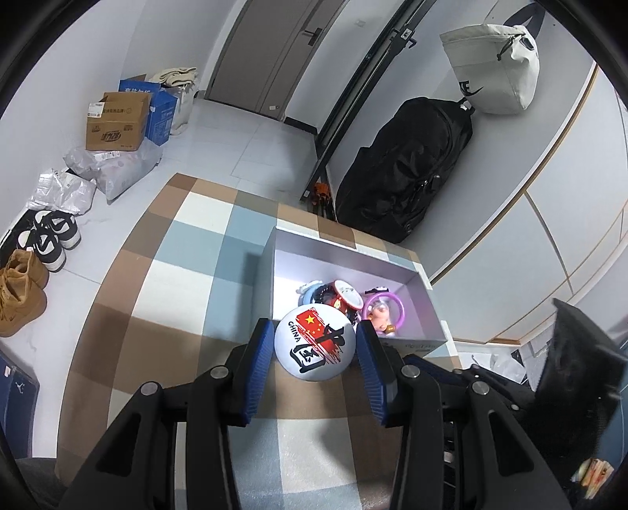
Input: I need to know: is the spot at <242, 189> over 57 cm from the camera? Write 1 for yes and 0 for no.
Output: 1
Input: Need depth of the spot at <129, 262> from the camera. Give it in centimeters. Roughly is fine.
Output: That's 18 cm.
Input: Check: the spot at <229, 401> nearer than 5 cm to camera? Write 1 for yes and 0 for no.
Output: 0
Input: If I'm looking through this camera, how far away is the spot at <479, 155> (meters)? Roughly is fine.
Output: I'd estimate 0.43 m.
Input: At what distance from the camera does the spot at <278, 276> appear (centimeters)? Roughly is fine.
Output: Somewhere near 25 cm.
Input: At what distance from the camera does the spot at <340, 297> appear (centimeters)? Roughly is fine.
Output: The camera is 24 cm from the spot at <340, 297>.
